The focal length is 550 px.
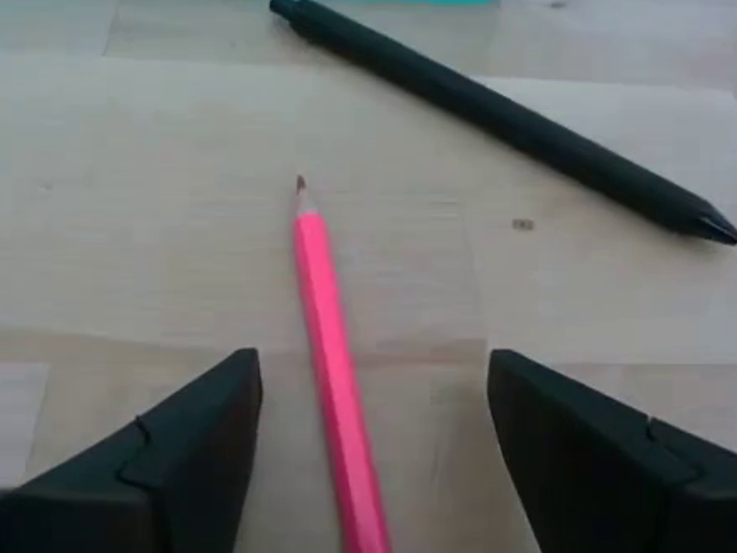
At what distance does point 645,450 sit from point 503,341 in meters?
0.055

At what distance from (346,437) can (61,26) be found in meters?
0.135

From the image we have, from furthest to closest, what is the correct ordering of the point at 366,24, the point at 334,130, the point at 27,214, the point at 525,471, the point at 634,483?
the point at 366,24 → the point at 334,130 → the point at 27,214 → the point at 525,471 → the point at 634,483

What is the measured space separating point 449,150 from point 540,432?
0.271ft

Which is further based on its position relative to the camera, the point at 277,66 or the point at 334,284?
the point at 277,66

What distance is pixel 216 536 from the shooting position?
0.077 meters

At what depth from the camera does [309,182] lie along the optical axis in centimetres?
13.4

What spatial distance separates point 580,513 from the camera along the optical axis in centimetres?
7.8

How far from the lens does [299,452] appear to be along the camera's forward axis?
4.08 inches

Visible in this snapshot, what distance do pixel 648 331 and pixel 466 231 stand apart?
0.048 metres

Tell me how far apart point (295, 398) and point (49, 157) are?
83 mm

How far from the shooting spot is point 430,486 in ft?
0.345

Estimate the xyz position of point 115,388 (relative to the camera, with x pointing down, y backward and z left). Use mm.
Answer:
(22, -103, 50)

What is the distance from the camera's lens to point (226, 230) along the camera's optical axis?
0.124m

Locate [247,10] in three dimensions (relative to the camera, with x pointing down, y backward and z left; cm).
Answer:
(-7.9, -16.0, 3.6)

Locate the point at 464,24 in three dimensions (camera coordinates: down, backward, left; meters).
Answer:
(-0.078, -0.173, -0.029)

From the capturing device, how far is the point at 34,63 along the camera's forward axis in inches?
5.39

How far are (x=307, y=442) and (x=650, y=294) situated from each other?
9.0cm

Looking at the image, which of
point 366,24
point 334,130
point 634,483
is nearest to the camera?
point 634,483

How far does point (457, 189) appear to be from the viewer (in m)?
0.141

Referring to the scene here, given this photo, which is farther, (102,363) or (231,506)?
(102,363)

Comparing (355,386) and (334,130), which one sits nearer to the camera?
(355,386)

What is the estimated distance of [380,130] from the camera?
0.146 metres
